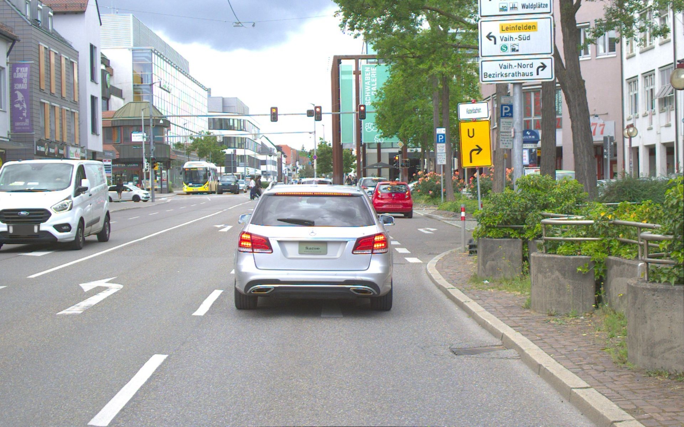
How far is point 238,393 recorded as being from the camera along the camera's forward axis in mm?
8802

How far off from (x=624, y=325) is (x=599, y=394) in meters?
3.04

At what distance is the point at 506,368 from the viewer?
10032 mm

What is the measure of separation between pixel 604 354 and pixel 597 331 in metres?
1.39

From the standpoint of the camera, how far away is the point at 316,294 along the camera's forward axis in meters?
12.9

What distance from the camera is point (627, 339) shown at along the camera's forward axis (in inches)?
422

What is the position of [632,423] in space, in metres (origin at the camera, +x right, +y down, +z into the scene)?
(1.73, 1.26, 7.22)

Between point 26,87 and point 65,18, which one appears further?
point 65,18

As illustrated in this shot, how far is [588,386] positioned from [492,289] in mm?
7607

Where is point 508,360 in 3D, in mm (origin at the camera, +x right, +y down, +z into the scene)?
(1437, 1278, 10367)

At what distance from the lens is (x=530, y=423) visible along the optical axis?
25.5 feet

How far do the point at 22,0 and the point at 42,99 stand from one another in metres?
5.95

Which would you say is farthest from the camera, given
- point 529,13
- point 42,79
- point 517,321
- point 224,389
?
point 42,79

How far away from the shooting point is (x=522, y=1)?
24.7m

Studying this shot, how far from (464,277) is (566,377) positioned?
9376 mm

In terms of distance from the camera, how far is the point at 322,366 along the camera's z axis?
32.6 ft

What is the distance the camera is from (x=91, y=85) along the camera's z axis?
73.2 meters

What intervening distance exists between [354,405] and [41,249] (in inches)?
726

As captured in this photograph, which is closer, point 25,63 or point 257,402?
point 257,402

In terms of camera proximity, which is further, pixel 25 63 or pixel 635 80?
pixel 635 80

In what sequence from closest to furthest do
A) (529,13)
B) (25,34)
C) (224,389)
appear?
(224,389) → (529,13) → (25,34)

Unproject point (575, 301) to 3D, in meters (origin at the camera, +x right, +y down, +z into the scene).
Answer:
(2.46, 0.96, 12.71)

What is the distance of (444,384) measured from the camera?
9244 millimetres
